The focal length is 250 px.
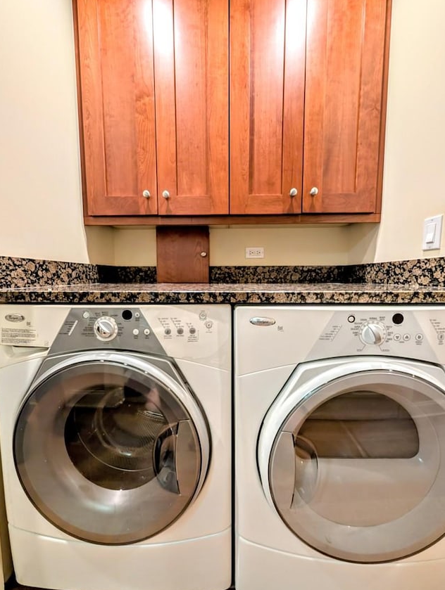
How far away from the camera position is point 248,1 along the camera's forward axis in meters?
1.13

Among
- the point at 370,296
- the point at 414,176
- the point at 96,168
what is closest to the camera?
the point at 370,296

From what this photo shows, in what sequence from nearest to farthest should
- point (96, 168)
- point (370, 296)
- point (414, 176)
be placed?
1. point (370, 296)
2. point (414, 176)
3. point (96, 168)

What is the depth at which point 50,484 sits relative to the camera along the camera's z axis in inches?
30.4

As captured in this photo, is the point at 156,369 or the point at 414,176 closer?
the point at 156,369

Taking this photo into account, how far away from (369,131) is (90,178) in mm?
1355

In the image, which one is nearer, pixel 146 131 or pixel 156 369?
pixel 156 369

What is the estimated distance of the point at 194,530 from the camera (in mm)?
802

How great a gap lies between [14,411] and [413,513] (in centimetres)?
124

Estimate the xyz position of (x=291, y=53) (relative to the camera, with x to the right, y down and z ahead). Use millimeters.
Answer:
(313, -1093, 1154)

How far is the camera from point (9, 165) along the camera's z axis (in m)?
0.90

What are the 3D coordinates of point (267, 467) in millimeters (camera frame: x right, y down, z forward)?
(127, 489, 722)

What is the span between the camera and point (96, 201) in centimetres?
127

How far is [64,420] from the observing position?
2.54ft

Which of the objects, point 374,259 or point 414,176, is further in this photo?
point 374,259

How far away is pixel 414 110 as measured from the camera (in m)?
1.03

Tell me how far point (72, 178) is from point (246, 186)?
834mm

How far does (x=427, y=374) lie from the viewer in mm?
711

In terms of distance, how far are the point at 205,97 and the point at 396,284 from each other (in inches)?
48.2

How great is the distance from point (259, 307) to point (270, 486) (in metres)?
0.51

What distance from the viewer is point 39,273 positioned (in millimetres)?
1033

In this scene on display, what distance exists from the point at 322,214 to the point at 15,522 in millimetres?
1691

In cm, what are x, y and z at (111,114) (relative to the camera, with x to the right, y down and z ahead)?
(-53, -86, 122)
